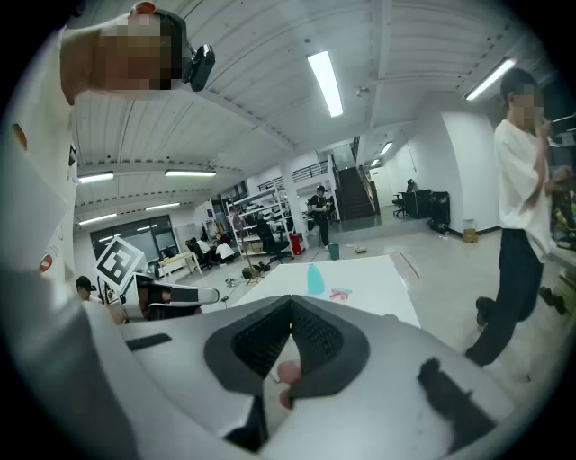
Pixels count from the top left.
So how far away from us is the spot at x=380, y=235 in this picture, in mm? about 3196 millimeters
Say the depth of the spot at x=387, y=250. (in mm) about 2432 millimeters
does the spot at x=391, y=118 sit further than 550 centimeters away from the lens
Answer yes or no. no
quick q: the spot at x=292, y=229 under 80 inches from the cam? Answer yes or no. no
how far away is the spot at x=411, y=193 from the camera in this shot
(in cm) about 285.4 centimeters
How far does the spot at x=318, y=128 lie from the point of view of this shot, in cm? about 278.9 centimeters
